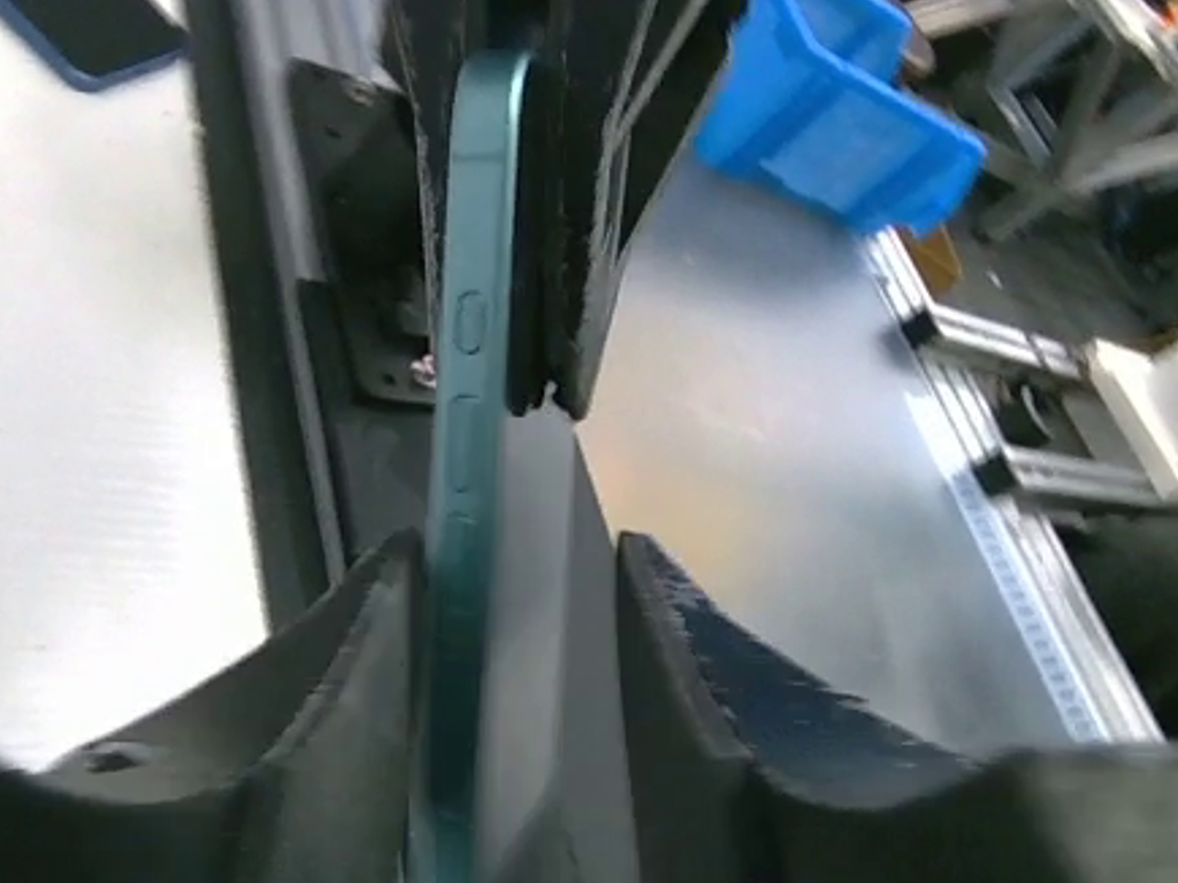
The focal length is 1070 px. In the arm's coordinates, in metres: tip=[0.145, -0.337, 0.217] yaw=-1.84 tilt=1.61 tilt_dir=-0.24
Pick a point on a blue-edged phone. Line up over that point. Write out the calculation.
Blue-edged phone: pixel (472, 350)
Spot straight below the gripper: (517, 556)
Offset right in the picture ≈ -0.023 m
Offset up in the picture ≈ 0.008 m
Picture right, in the arm's axes = (cos(yaw), sin(yaw)) = (cos(-1.84), sin(-1.84)) = (-0.266, -0.964)
Picture up, in the arm's axes = (-sin(yaw), cos(yaw)) = (0.964, -0.266)
Move = offset right × picture right + offset up × picture up = -0.023 × (-0.266, -0.964) + 0.008 × (0.964, -0.266) = (0.014, 0.020) m
New position = tip + move = (0.145, -0.337) + (0.014, 0.020) = (0.159, -0.317) m
Length of the move = √(0.014² + 0.020²) = 0.024 m
Lined up before the move (within 0.02 m)? 0.024 ≥ 0.02, so no
